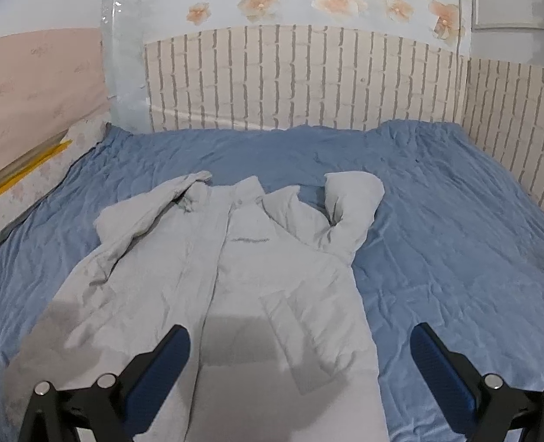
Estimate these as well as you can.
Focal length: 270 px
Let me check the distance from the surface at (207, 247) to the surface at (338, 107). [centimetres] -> 109.7
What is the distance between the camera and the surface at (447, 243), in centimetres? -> 51.9
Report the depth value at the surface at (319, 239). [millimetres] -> 502
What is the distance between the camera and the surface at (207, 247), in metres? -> 0.485
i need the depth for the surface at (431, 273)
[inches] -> 17.5
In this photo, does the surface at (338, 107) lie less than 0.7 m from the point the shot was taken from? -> No.
